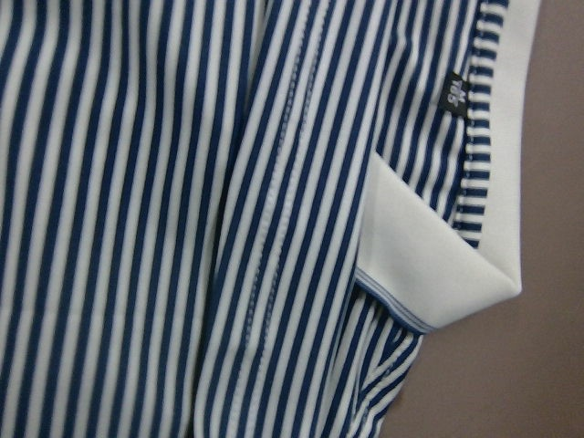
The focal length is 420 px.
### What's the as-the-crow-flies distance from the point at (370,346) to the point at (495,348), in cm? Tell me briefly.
About 5.9 centimetres.

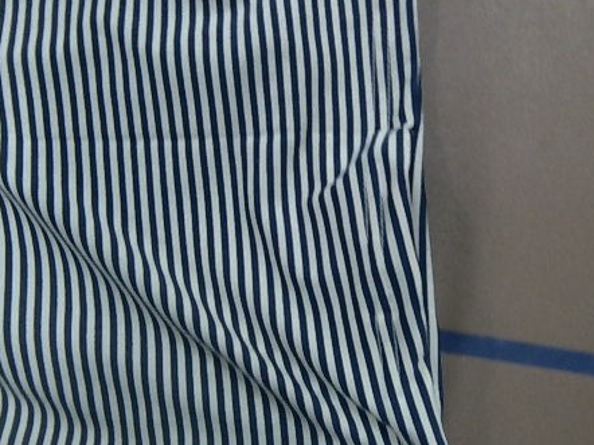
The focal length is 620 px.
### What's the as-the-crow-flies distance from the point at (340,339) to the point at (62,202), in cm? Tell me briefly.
About 13.3 centimetres.

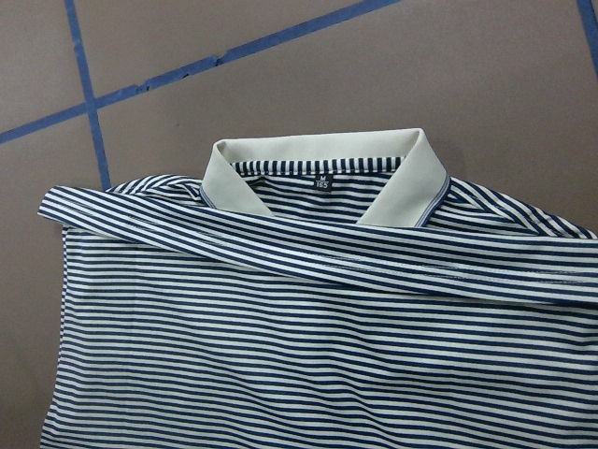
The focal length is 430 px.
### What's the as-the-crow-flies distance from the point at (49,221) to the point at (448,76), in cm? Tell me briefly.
About 36.4 centimetres.

